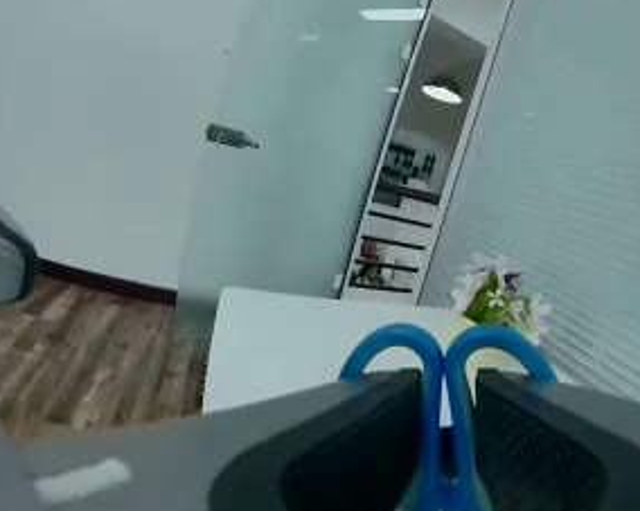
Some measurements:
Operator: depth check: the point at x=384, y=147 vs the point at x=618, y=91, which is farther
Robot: The point at x=384, y=147 lies farther out.
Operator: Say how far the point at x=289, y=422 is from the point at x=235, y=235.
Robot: Straight line: 1879 millimetres.
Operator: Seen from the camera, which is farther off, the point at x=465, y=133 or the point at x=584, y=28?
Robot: My answer is the point at x=465, y=133.
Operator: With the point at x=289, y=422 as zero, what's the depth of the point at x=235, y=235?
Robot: Around 1821 millimetres deeper.
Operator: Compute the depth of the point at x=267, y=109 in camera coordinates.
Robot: Around 1698 millimetres.
